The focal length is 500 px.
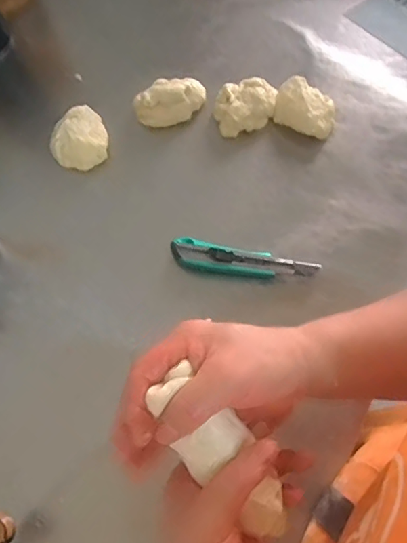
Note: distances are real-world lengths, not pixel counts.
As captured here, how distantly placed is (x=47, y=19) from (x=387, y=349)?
76.4cm

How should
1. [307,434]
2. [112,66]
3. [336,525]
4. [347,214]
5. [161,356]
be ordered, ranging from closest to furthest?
1. [161,356]
2. [336,525]
3. [307,434]
4. [347,214]
5. [112,66]

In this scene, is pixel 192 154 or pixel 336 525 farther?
pixel 192 154

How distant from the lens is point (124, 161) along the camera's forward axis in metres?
0.683

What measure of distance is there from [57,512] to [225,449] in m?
0.310

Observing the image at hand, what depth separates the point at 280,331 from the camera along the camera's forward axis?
1.125 ft

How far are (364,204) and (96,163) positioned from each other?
14.05 inches

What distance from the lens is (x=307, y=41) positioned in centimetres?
72.2

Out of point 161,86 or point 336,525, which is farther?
point 161,86

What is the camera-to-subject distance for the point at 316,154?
65.9cm

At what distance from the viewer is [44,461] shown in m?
0.560

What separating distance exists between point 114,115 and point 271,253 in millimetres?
314

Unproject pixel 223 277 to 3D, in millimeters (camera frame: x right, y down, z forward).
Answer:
(25, 7, 609)

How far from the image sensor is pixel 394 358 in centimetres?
33.8

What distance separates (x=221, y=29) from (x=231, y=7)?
39mm

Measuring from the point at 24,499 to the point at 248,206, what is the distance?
0.427m

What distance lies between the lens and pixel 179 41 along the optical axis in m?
0.740

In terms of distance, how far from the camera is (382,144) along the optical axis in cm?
65.9

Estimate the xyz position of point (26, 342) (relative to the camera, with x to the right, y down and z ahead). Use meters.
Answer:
(-0.217, 0.087, 0.624)

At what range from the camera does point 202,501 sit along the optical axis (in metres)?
0.304

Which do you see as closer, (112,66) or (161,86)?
(161,86)

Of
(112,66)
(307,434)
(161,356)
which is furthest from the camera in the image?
(112,66)

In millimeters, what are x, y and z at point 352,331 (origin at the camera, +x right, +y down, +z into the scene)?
(103, 41, 341)
